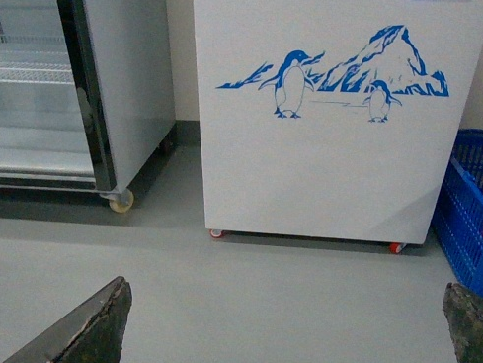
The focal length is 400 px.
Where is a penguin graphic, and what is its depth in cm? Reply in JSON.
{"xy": [289, 82], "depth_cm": 71.5}
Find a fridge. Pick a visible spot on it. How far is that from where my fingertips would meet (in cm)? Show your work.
Where the fingertips would meet: at (285, 294), depth ≈ 10.2 cm
Fridge: at (336, 72), depth ≈ 70.0 cm
Ahead = object depth − fingertip depth = 70.0 − 10.2 = 59.8 cm
Right of the fingertips ≈ 14.2 cm
Down from the fingertips ≈ -26.8 cm
Total distance = √(ahead² + right² + down²) = √(59.8² + 14.2² + (-26.8)²) = 67.1 cm
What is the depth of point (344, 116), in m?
0.737
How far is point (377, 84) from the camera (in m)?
0.703
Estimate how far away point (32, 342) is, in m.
0.074
